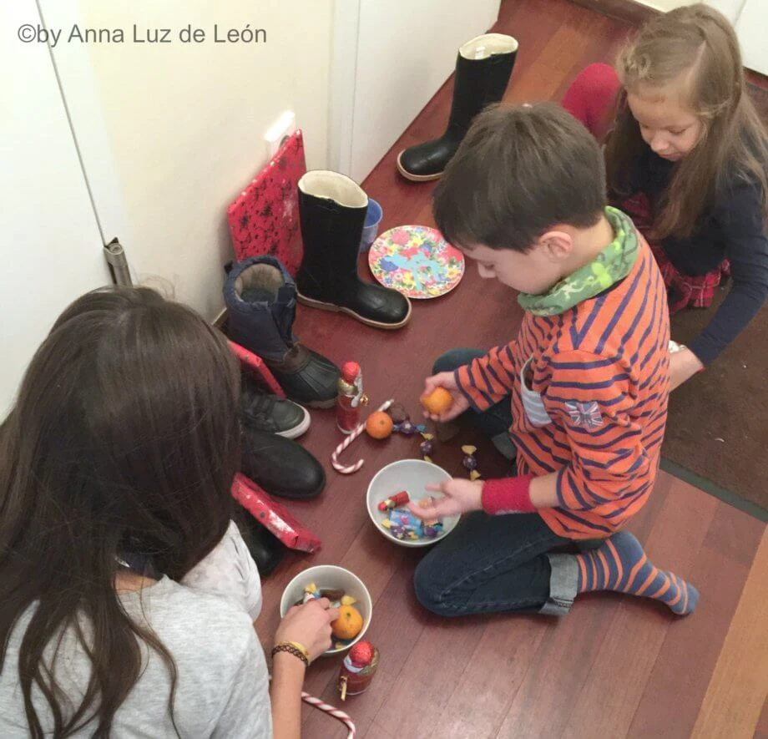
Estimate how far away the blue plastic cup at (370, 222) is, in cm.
176.9
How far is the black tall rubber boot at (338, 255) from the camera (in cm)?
158.2
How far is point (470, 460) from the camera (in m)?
1.47
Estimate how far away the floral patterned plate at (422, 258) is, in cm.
178.6
